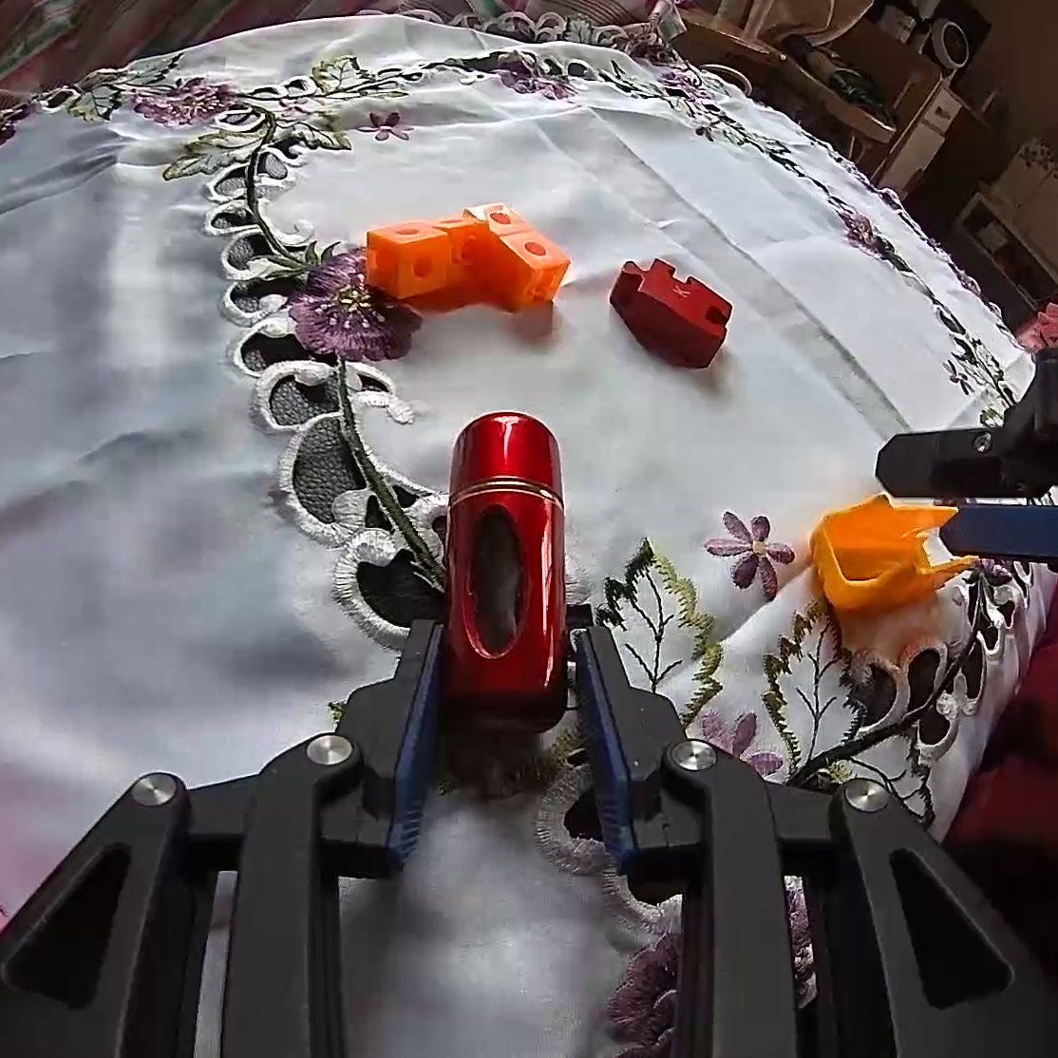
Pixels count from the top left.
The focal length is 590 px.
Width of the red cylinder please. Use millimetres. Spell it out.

twenty-four millimetres

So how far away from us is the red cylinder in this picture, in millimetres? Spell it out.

one hundred seven millimetres

